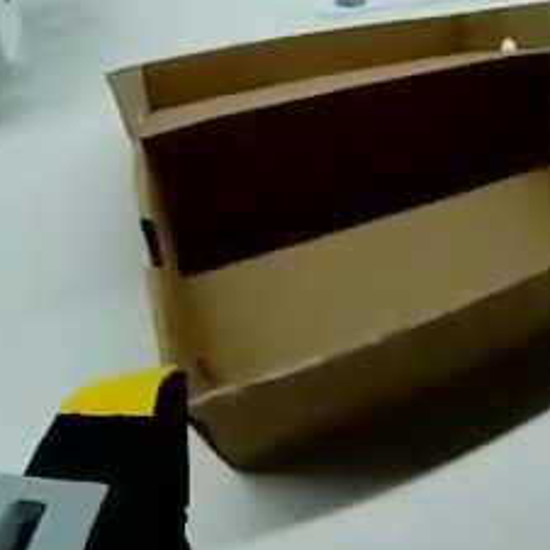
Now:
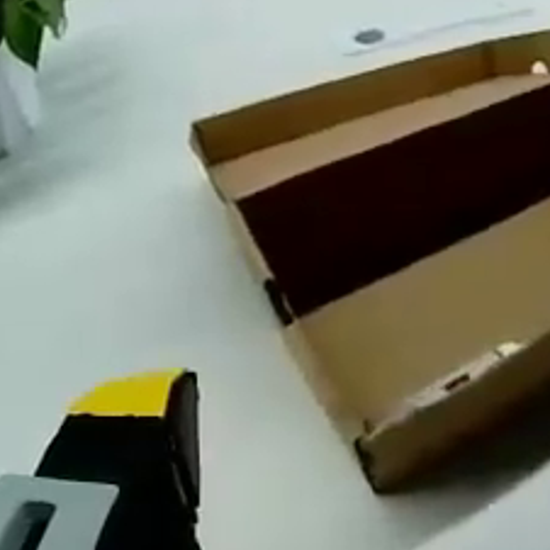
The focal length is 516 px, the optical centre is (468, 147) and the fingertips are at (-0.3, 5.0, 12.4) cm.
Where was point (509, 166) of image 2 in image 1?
[452, 141]
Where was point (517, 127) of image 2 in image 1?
[466, 101]
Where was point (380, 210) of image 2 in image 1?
[300, 168]
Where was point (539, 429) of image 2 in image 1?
[446, 424]
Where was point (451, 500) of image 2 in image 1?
[324, 488]
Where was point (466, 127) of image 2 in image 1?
[404, 91]
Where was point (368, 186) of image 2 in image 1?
[291, 141]
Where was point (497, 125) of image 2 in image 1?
[443, 94]
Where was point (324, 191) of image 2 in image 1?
[240, 139]
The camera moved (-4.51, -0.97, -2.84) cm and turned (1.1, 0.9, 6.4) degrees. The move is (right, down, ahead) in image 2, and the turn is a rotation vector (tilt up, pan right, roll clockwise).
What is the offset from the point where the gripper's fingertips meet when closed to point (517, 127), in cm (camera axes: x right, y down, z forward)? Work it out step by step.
Same point in image 1: (466, 101)
Lens distortion: small
Without the rotation = (466, 101) rotated by (-1.1, -0.9, -6.4) degrees = (453, 112)
Disparity in x = 453 - 517 = -64 px
Pixels from centre = 453 - 468 = -15 px
Depth = (focal length · move right - pixels from centre · move ahead) / disparity = (516 · (-4.51) - (-15) · (-2.84)) / (-64) = (-2327.16 - 42.6) / (-64) = -2369.76 / (-64) = 37.0 cm
Right of the camera = (x - centre x) · depth / focal length = (517 - 468) · 37.0 / 516 = 3.5 cm
Down from the camera = (y - centre y) · depth / focal length = (127 - 147) · 37.0 / 516 = -1.4 cm
Offset = (right, down, depth) - fingertips = (3.5, -1.4, 37.0) - (-0.3, 5.0, 12.4) = (3.8, -6.4, 24.6) cm
Between the fingers? no
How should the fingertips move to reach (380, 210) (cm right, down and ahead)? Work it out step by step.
Same point in image 1: (300, 168)
Lens distortion: small
Without the rotation = (300, 168) rotated by (-1.1, -0.9, -6.4) degrees = (295, 197)
Disparity in x = 295 - 380 = -85 px
Pixels from centre = 295 - 468 = -173 px
Depth = (focal length · move right - pixels from centre · move ahead) / disparity = (516 · (-4.51) - (-173) · (-2.84)) / (-85) = (-2327.16 - 491.32) / (-85) = -2818.48 / (-85) = 33.2 cm
Right of the camera = (x - centre x) · depth / focal length = (380 - 468) · 33.2 / 516 = -5.7 cm
Down from the camera = (y - centre y) · depth / focal length = (210 - 147) · 33.2 / 516 = 4.1 cm
Offset = (right, down, depth) - fingertips = (-5.7, 4.1, 33.2) - (-0.3, 5.0, 12.4) = (-5.4, -0.9, 20.8) cm
Between the fingers? no
